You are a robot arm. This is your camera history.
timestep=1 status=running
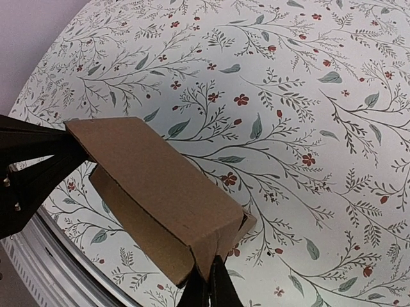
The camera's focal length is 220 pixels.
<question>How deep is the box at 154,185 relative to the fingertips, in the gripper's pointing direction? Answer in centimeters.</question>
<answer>2.4 centimeters</answer>
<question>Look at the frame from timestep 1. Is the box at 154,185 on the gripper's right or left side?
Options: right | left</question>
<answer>left</answer>
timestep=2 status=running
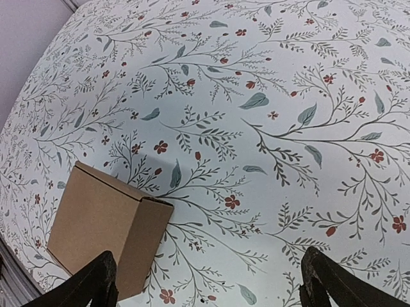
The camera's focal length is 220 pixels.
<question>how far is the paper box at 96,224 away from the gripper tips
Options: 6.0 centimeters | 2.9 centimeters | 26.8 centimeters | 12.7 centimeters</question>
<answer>12.7 centimeters</answer>
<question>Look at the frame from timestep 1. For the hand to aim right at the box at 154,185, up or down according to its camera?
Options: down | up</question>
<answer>up</answer>
